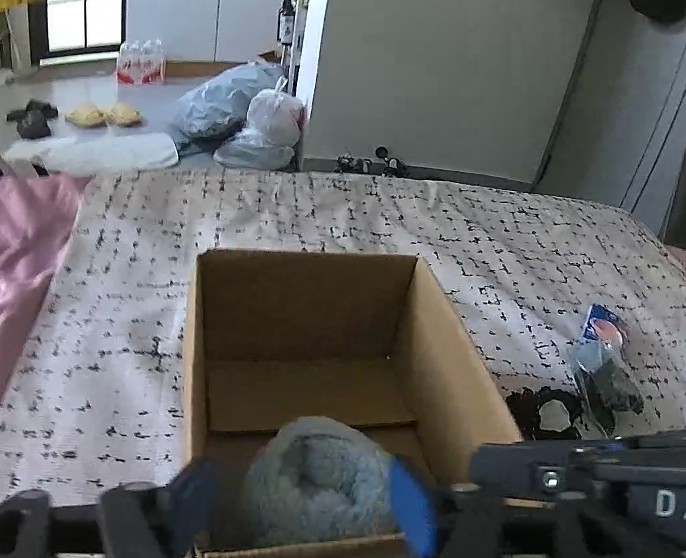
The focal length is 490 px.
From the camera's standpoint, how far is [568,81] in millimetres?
1572

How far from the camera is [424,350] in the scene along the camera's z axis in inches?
12.84

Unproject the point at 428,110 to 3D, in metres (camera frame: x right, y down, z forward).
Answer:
(0.292, -0.573, 1.582)

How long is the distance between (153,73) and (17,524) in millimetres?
2536

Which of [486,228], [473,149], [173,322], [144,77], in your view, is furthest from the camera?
[144,77]

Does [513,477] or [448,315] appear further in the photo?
[448,315]

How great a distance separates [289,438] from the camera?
231 mm

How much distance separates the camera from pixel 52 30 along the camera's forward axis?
2.392 meters

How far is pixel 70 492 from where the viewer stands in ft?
0.812

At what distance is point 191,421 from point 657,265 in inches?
26.69

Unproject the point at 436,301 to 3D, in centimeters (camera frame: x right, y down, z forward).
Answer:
(6.0, 1.3, 31.1)

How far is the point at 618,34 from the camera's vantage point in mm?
1315

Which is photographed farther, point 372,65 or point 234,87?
point 234,87

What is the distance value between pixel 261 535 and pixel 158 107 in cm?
210.8

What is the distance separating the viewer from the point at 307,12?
1.477 meters

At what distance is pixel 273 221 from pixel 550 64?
1.467 meters

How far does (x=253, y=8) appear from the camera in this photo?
225.9cm

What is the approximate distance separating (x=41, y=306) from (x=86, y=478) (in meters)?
0.200

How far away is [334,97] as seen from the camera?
1.500 meters

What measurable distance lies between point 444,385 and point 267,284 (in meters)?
0.132

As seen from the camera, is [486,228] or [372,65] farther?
[372,65]

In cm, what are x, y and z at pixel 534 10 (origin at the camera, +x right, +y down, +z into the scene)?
(64.5, -91.4, 138.5)

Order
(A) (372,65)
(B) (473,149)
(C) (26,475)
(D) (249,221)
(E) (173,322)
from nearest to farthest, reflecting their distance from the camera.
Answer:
(C) (26,475) → (E) (173,322) → (D) (249,221) → (A) (372,65) → (B) (473,149)
